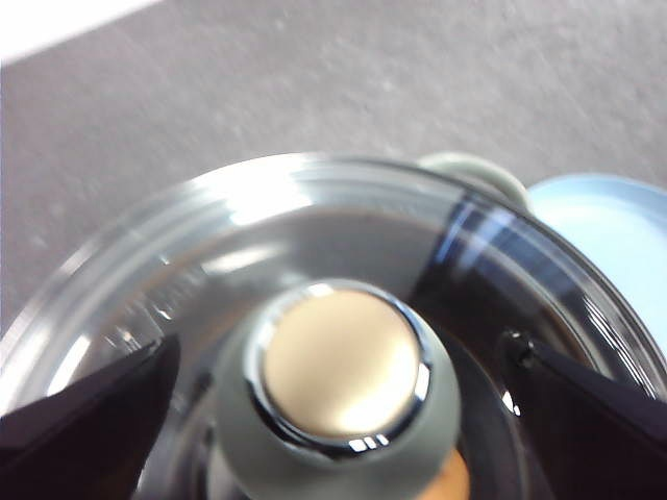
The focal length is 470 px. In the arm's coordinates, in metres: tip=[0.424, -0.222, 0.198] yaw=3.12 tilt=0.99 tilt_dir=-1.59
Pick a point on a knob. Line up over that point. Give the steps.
Knob: at (339, 365)
Spot straight below the gripper: (340, 346)
Error right in the picture ≈ 0.000 m
Error up in the picture ≈ -0.009 m
Picture right, in the arm's axes = (cos(yaw), sin(yaw)) = (cos(3.12), sin(3.12)) = (-1.000, 0.022)
Picture up, in the arm's axes = (-sin(yaw), cos(yaw)) = (-0.022, -1.000)
Move = error right × picture right + error up × picture up = 0.000 × (-1.000, 0.022) + (-0.009) × (-0.022, -1.000) = (0.000, 0.009) m
Target = tip + move = (0.424, -0.222) + (0.000, 0.009) = (0.424, -0.213) m
Length of the move = √(0.000² + 0.009²) = 0.009 m
Lined up to begin with (within 0.02 m)? 0.009 < 0.02, so yes
